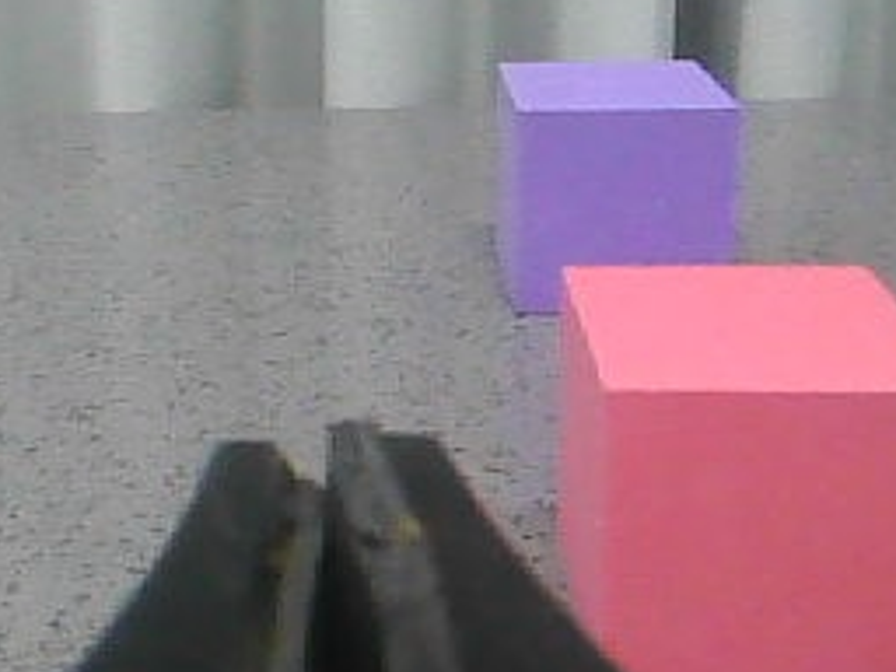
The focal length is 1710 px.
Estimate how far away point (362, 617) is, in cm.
10.0
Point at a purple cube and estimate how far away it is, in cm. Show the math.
Location: (621, 152)
Opposite edges: (502, 185), (736, 185)
Span in the image = 736 - 502 = 234 px
Actual span ≈ 6.4 cm
Depth = focal length · actual span / span in the image = 1710 · 6.4 / 234 = 46.8 cm
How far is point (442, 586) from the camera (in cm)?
9.4
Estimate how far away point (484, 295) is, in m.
0.50
